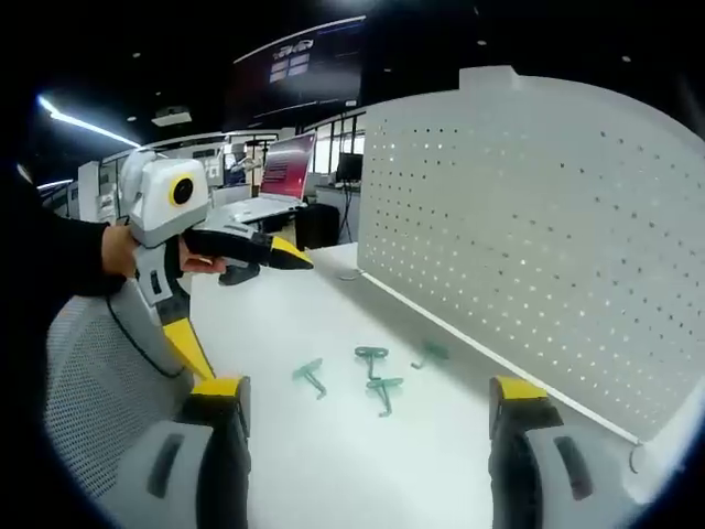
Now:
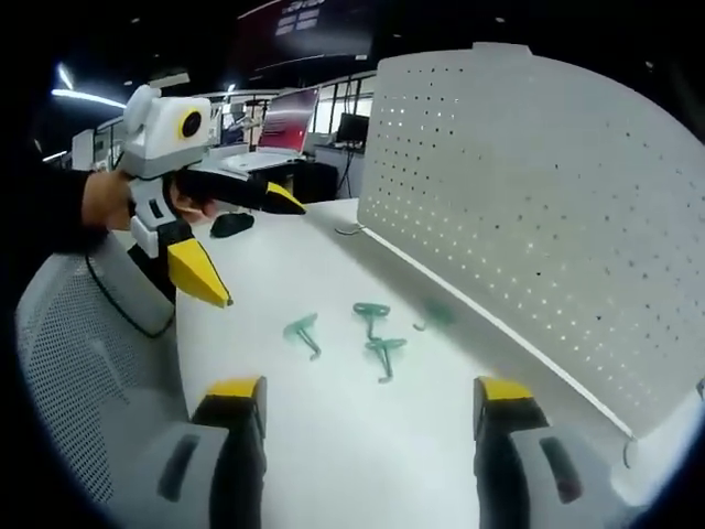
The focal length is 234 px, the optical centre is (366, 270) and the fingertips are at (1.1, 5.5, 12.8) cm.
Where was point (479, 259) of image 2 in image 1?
[471, 298]
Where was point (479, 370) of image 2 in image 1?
[475, 400]
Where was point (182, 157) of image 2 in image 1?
[181, 222]
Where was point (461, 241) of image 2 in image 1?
[453, 282]
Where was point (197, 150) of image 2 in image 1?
[196, 212]
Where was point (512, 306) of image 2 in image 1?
[505, 338]
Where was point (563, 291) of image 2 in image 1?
[551, 319]
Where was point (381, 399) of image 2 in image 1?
[381, 432]
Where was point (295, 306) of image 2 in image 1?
[301, 352]
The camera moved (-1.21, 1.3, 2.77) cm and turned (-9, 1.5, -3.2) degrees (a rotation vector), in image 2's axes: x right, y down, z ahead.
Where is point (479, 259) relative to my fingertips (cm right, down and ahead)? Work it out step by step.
Match in image 1: (471, 298)
Lens distortion: too large to triangulate
Estimated depth ≈ 29.6 cm
Right of the camera ≈ 15.6 cm
Down from the camera ≈ -1.5 cm
From the fingertips = (right, down, depth) - fingertips = (15.6, -1.5, 29.6) - (1.1, 5.5, 12.8) = (14.5, -7.0, 16.8) cm
Is that point where the fingertips would close? no
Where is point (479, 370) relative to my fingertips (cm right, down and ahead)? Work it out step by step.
Match in image 1: (475, 400)
Lens distortion: too large to triangulate
Estimated depth ≈ 22.7 cm
Right of the camera ≈ 12.9 cm
Down from the camera ≈ 11.5 cm
From the fingertips = (right, down, depth) - fingertips = (12.9, 11.5, 22.7) - (1.1, 5.5, 12.8) = (11.8, 6.0, 9.9) cm
Is that point where the fingertips would close? no
